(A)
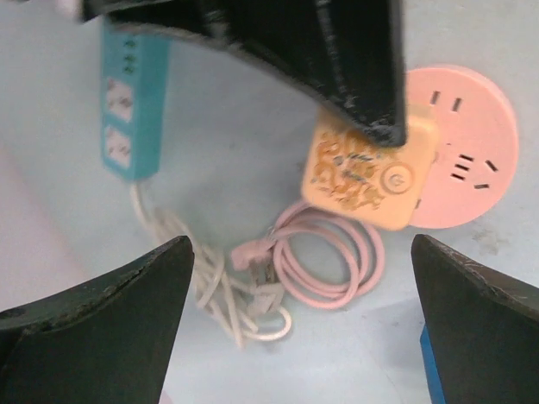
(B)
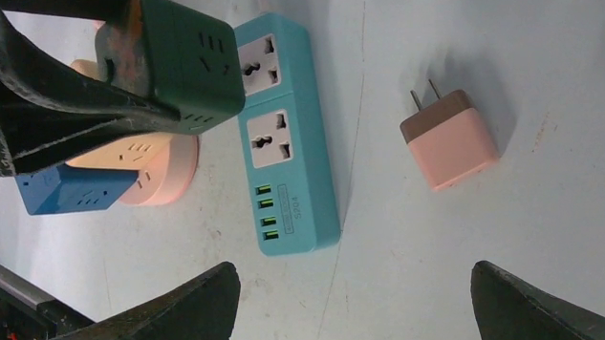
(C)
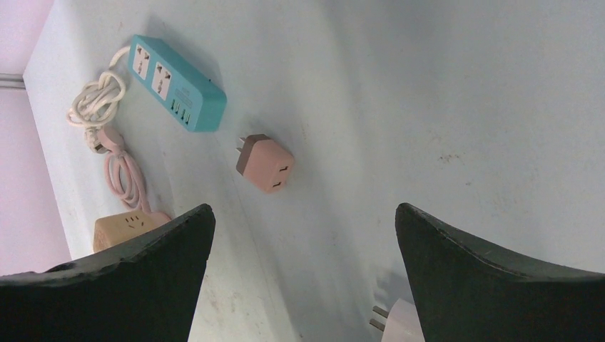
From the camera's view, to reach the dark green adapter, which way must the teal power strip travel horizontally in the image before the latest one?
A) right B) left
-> B
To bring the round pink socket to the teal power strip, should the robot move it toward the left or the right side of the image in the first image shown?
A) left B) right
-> A
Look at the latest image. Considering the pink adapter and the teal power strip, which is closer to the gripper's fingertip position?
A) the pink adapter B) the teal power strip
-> A
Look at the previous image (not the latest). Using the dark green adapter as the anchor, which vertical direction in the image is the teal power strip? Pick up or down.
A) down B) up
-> A
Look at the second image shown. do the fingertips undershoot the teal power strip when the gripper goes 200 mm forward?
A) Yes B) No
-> B
